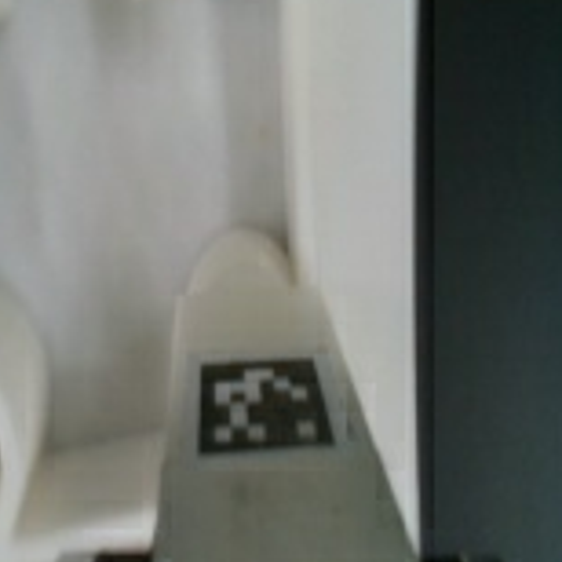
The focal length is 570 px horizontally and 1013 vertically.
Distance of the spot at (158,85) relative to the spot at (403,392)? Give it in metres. ~0.073 m
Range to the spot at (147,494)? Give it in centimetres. ~14.3 cm
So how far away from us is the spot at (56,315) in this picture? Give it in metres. ~0.150 m
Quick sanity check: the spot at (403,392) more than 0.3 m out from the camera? nope
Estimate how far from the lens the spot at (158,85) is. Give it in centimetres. ~14.3 cm
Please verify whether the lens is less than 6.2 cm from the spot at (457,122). nope
